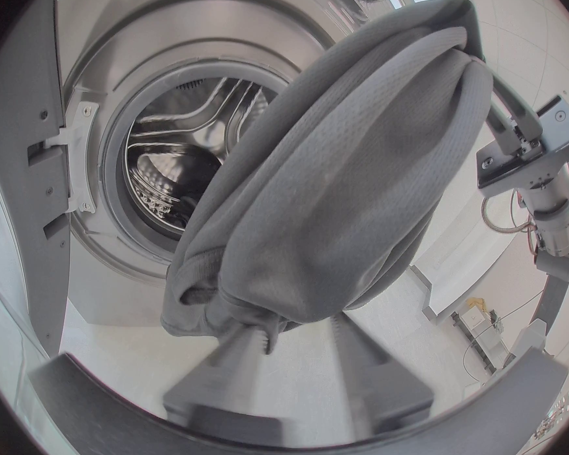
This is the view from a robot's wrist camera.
Question: Need depth of the surface at 288,336 from the camera. Reply in plain English.
Answer: Close to 0.583 m.

Question: What depth does the camera see the surface at 176,227 at? Reply in plain English.
Answer: Somewhere near 0.303 m.

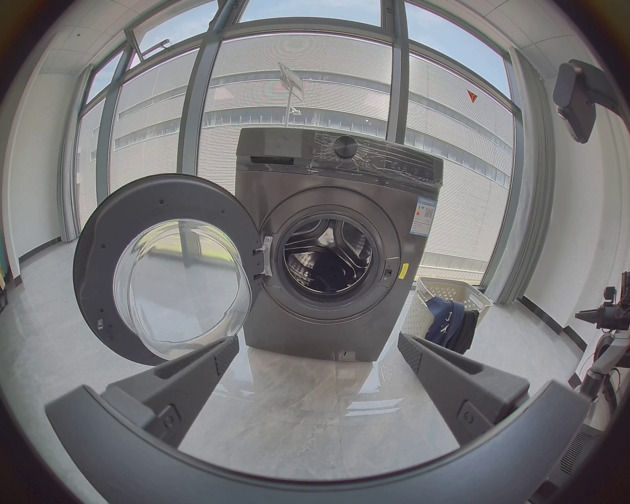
Question: Need depth of the surface at 330,347 from the camera. Reply in plain English.
Answer: Close to 0.633 m.

Question: What depth does the camera see the surface at 395,256 at? Reply in plain English.
Answer: Somewhere near 0.491 m.

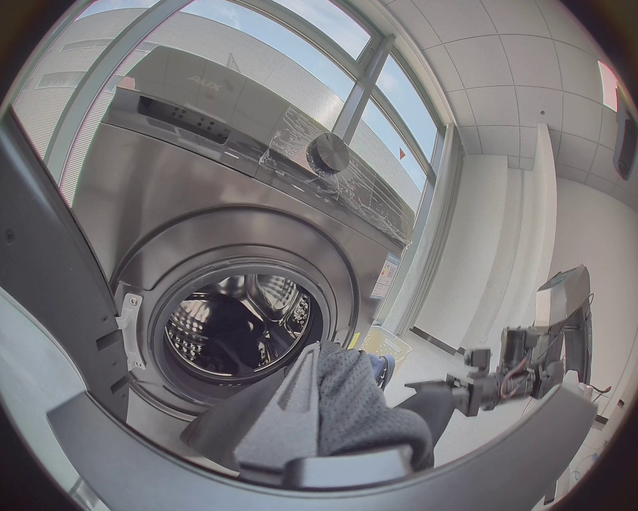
Question: Need depth of the surface at 240,284 from the camera. Reply in plain English.
Answer: Close to 0.496 m.

Question: What depth does the camera see the surface at 214,179 at? Reply in plain English.
Answer: Somewhere near 0.166 m.

